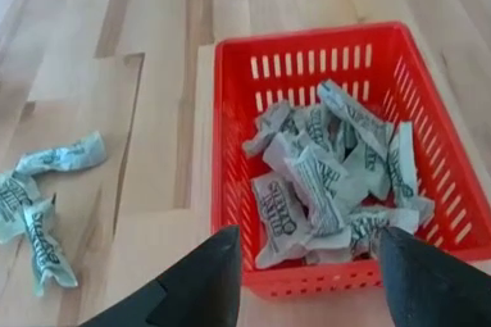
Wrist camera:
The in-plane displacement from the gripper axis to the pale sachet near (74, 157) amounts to 13.7 cm to the left and 2.5 cm down.
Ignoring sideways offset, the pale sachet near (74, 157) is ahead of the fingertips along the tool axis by 15.4 cm.
